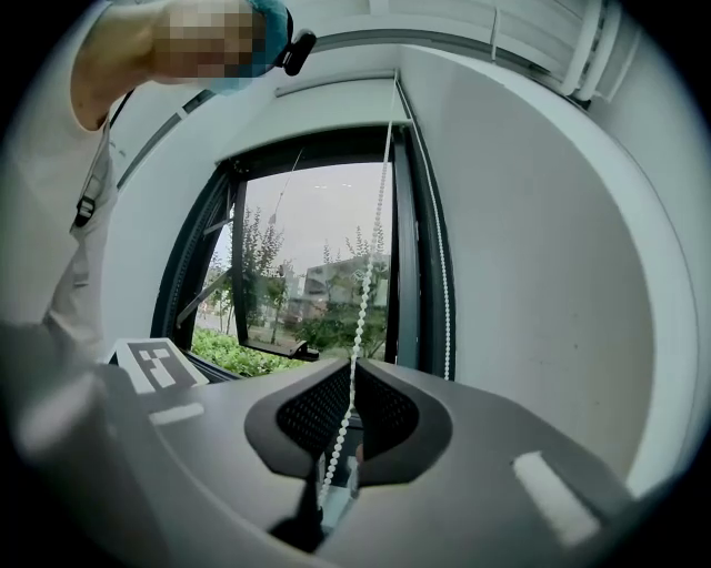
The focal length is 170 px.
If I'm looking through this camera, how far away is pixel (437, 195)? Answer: 292 millimeters
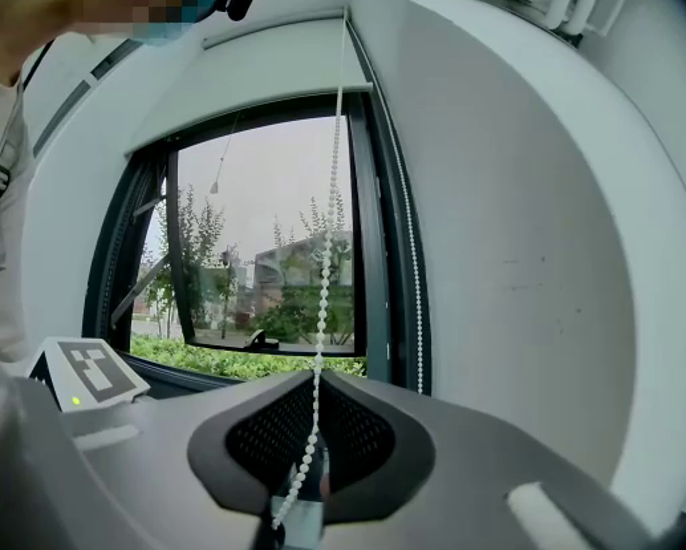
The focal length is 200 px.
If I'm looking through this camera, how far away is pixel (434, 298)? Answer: 246 millimeters
